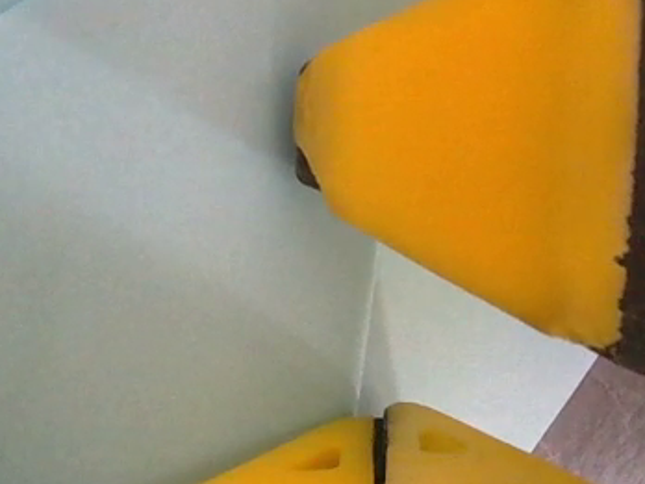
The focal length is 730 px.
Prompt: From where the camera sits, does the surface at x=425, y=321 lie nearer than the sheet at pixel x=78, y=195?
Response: nope

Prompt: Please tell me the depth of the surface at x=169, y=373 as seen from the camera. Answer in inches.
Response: 3.1in

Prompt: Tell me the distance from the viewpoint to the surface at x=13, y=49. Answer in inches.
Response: 2.6in

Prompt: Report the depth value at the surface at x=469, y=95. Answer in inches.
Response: 2.4in

